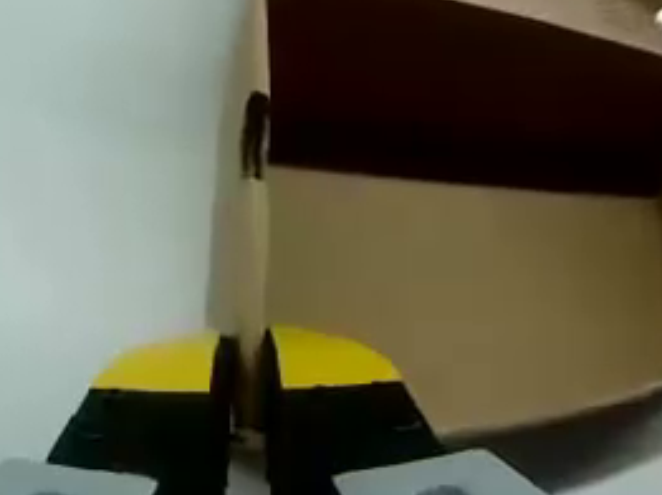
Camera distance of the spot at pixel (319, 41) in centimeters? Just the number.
20.0
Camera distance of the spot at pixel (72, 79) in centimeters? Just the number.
22.6
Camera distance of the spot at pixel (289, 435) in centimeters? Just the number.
8.1
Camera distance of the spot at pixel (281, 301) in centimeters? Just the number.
21.1
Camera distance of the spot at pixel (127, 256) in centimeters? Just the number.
20.2
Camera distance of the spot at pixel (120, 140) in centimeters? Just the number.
22.2
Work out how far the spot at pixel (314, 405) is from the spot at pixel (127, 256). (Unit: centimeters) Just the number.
13.9
